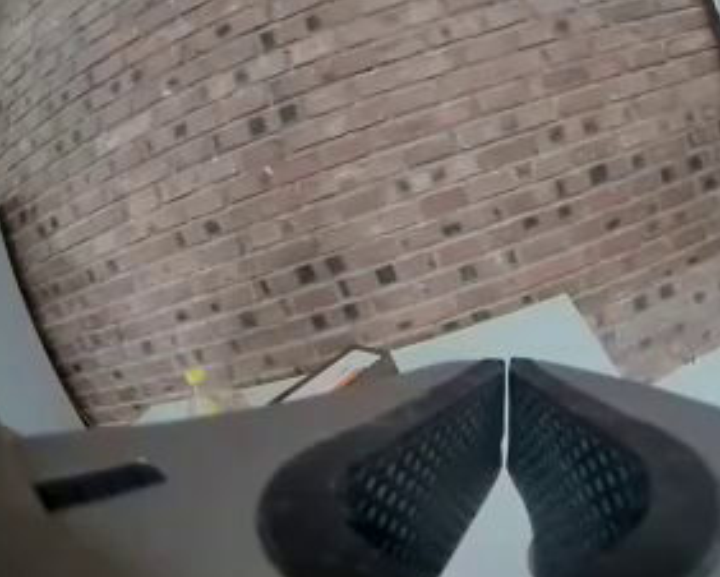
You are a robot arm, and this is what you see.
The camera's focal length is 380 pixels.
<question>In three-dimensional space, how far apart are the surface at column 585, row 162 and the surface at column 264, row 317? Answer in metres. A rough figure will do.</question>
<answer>0.86</answer>
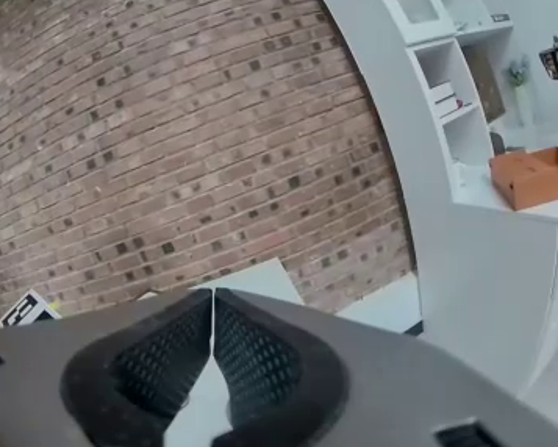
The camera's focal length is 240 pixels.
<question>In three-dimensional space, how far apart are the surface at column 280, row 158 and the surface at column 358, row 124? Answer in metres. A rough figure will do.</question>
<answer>0.37</answer>
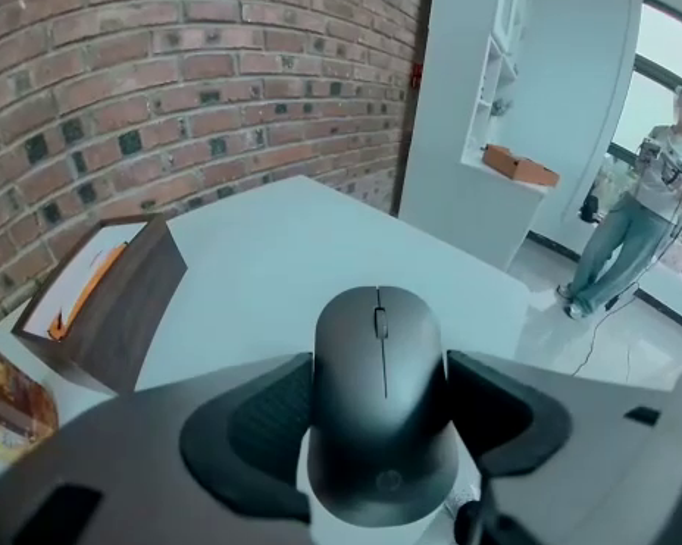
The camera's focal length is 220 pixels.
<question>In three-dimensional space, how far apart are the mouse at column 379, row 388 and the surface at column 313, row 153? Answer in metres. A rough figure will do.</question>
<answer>0.69</answer>
